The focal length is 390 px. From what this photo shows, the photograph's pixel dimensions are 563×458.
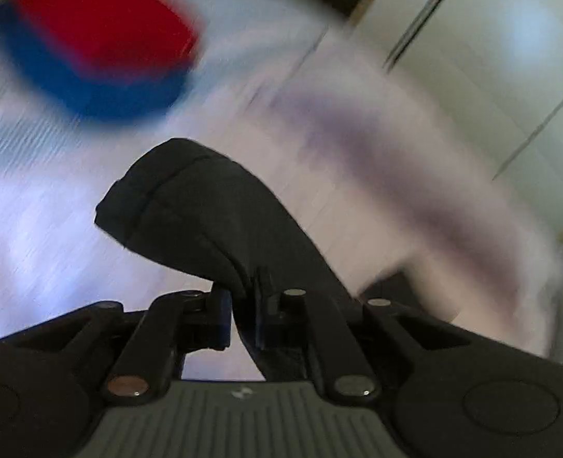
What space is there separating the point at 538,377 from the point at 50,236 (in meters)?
0.33

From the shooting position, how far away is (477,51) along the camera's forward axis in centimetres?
158.4

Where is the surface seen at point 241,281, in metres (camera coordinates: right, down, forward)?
(-0.013, 0.017, 0.127)

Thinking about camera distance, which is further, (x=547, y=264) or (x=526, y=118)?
(x=526, y=118)

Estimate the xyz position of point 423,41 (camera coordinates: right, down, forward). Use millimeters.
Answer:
(729, -896, 1676)

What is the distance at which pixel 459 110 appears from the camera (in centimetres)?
176.5

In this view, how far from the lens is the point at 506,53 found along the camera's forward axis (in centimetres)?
152.5

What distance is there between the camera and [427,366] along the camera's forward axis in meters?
0.07

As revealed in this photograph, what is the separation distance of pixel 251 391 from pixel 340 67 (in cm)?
69.3

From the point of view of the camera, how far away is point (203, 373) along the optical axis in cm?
29.8

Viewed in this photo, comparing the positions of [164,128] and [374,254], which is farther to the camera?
[374,254]

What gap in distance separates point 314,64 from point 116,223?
620 mm

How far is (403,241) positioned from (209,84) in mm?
397

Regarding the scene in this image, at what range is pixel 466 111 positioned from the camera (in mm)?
1753

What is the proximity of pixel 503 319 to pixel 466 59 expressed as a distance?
1.46 meters

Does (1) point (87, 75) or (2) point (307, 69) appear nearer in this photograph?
(1) point (87, 75)

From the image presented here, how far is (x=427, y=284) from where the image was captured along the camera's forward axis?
1.947 ft

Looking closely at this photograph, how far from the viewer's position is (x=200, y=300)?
0.11m

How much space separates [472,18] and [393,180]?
1441 mm

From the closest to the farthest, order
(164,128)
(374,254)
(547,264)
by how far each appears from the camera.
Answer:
1. (164,128)
2. (374,254)
3. (547,264)

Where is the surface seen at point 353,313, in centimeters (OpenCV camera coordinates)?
(2.0, 2.3, 10.2)

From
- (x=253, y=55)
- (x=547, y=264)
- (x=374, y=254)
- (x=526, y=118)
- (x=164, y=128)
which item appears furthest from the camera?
(x=526, y=118)

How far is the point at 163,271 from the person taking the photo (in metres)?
0.33
